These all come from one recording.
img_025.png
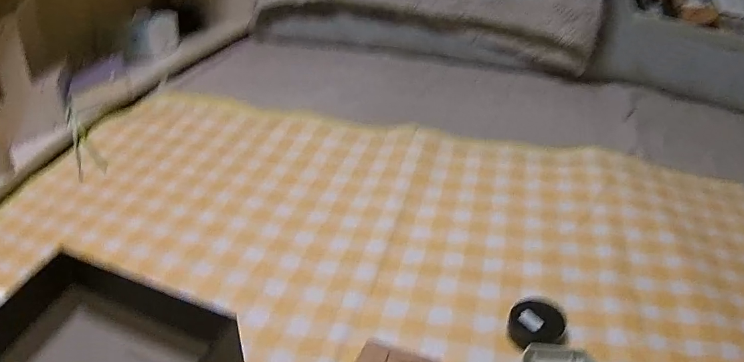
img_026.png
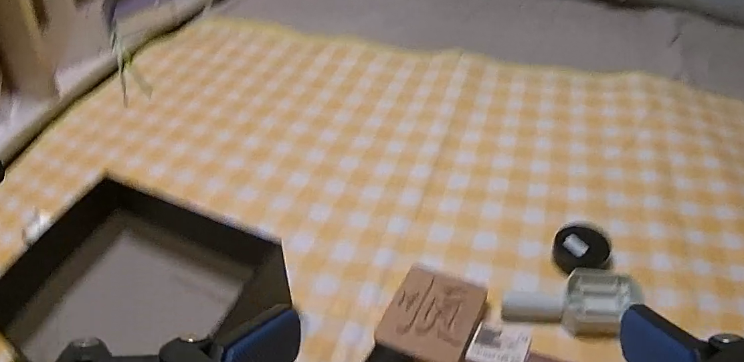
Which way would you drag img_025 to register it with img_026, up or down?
Up
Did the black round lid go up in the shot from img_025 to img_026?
Yes
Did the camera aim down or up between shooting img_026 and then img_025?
Up
